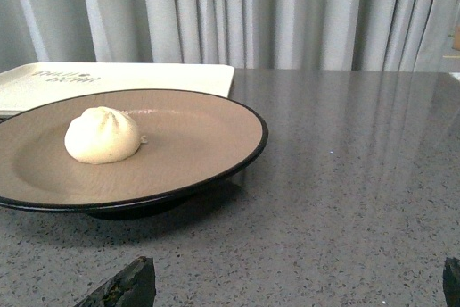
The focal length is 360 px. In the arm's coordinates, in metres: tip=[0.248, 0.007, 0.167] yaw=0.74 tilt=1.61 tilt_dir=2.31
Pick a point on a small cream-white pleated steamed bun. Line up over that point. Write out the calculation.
Small cream-white pleated steamed bun: pixel (102, 135)
Where the gripper would land: below the image
Gap right in the image ≈ -0.131 m
Gap up in the image ≈ 0.179 m
Image right, in the arm's axes = (cos(yaw), sin(yaw)) = (cos(0.74), sin(0.74)) = (0.738, 0.674)
Image up, in the arm's axes = (-sin(yaw), cos(yaw)) = (-0.674, 0.738)
Move = gap right × image right + gap up × image up = -0.131 × (0.738, 0.674) + 0.179 × (-0.674, 0.738) = (-0.217, 0.044) m
New position = tip + move = (0.248, 0.007) + (-0.217, 0.044) = (0.031, 0.051) m
Length of the move = √((-0.217)² + 0.044²) = 0.221 m
Lined up before moving (within 0.02 m)? 0.221 ≥ 0.02, so no
